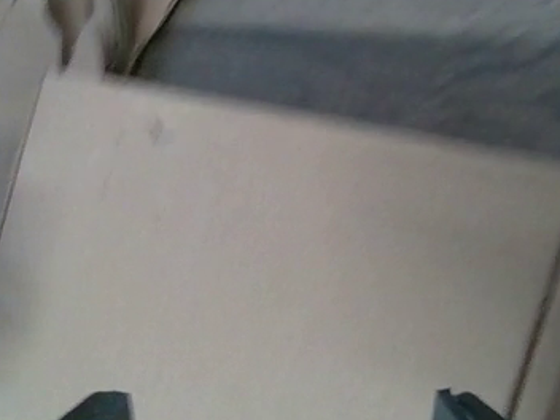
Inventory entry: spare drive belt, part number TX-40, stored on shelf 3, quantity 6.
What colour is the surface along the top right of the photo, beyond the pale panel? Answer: Grey
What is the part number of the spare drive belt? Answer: The part number of the spare drive belt is TX-40.
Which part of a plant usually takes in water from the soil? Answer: The roots
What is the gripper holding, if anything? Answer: Nothing
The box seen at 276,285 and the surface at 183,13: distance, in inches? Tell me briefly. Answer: About 8 inches.
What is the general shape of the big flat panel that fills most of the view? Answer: Roughly rectangular
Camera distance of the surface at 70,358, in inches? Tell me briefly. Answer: Maybe 9 inches.
